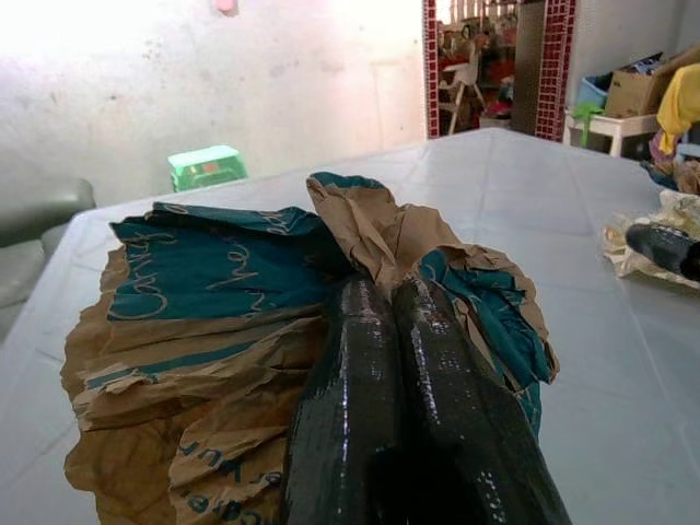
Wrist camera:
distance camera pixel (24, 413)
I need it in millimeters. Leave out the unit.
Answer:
299
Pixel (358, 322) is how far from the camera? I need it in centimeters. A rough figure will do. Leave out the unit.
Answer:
7
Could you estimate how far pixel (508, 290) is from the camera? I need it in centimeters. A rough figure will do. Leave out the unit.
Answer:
13
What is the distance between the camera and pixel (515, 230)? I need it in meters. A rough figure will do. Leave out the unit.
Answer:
0.47
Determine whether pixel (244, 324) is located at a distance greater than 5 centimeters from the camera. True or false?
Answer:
True
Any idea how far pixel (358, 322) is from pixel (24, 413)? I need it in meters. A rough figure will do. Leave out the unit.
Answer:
0.33
